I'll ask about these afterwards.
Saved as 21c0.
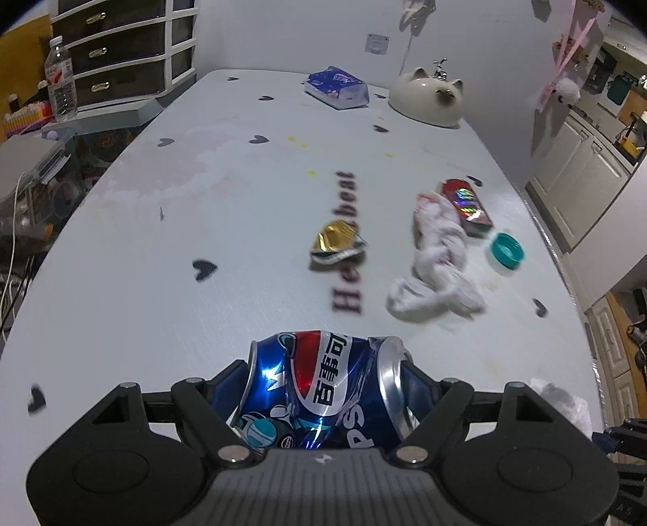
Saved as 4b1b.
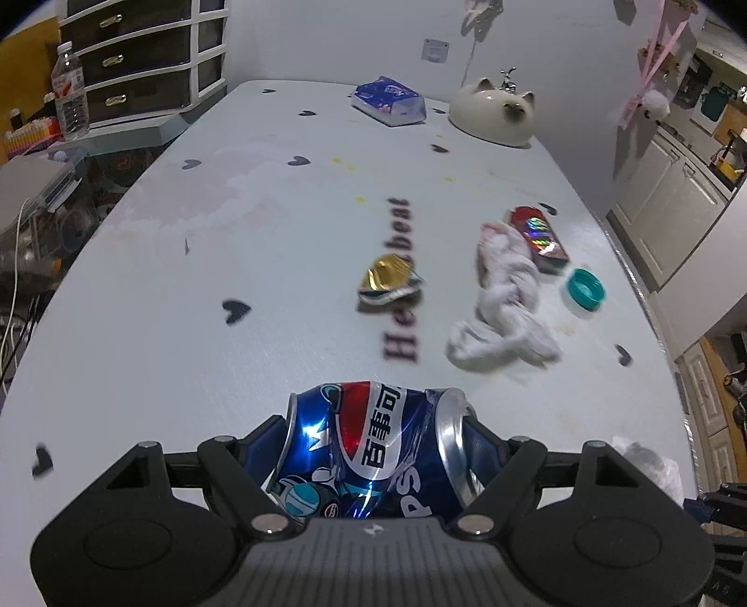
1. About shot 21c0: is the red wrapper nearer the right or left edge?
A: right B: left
A
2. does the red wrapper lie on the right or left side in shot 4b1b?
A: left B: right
B
